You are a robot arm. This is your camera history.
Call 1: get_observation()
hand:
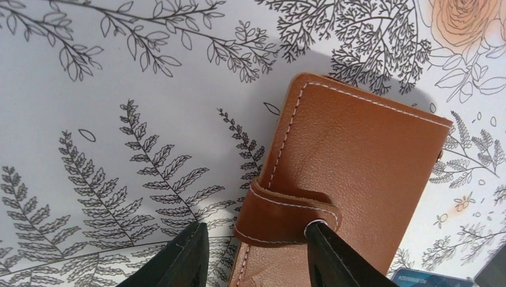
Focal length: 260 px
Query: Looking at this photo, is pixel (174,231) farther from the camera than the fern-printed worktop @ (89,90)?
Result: Yes.
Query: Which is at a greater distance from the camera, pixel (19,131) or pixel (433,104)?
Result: Pixel (433,104).
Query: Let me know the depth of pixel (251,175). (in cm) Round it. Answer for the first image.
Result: Around 10 centimeters.
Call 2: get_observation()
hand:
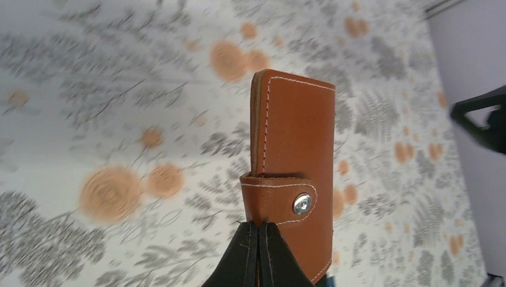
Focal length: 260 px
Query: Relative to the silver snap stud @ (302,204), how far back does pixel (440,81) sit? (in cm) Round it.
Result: Around 58 centimeters.
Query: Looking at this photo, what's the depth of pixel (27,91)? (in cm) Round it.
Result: Around 18 centimeters.
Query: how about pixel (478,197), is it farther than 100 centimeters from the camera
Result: No.
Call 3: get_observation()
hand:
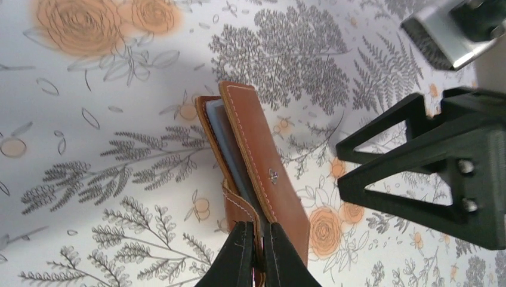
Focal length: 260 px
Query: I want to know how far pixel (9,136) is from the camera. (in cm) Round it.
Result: Around 12 centimeters.
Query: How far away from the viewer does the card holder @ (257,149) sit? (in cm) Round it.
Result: Around 12 centimeters.
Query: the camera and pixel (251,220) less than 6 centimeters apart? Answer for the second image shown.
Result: No.
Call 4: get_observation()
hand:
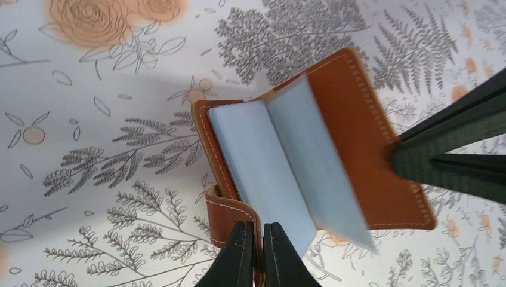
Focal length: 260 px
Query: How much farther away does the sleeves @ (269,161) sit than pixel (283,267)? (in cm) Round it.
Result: Around 8 centimeters.
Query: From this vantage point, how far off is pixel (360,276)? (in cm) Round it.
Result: Around 20 centimeters.
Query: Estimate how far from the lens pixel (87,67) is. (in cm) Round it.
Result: Around 15 centimeters.
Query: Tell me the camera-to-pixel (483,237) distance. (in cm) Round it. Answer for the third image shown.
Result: Around 13 centimeters.
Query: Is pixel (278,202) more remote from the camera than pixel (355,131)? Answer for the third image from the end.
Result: No.
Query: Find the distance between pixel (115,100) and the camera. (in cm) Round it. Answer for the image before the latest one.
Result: Around 15 centimeters.
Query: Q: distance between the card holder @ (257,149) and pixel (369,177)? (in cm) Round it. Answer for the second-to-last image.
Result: Around 7 centimeters.
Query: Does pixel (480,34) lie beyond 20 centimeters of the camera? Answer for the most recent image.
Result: Yes.
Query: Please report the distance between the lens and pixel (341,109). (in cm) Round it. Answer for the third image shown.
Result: Around 24 centimeters.
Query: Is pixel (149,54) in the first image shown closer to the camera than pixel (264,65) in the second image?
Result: Yes.
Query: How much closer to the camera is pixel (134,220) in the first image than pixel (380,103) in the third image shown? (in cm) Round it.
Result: 19 centimeters.
